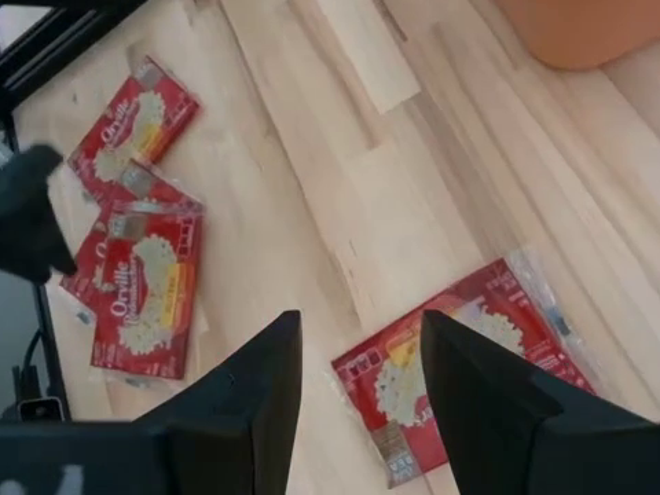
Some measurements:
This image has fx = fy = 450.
what is distance between point [326, 66] and point [147, 407]
Give it in cm.
37.9
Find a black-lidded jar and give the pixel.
No black-lidded jar in view
Not the pixel distance, the real one: how far is the lone bag at [400, 392] from point [146, 193] in cm?
32.7
